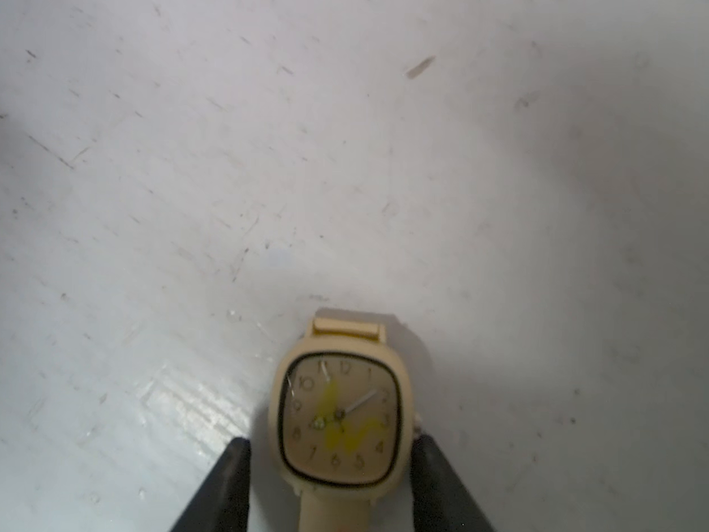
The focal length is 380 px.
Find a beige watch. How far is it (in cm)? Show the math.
Pixel: (341, 412)
Opposite edges: (273, 450), (409, 450)
Size in pixels = 409 - 273 = 136 px
Real size ≈ 3.1 cm
Depth = focal length · real size / size in pixels = 380 · 3.1 / 136 = 8.7 cm
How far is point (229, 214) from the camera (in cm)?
9.9
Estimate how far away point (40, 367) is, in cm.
10.1
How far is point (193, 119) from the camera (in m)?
0.101
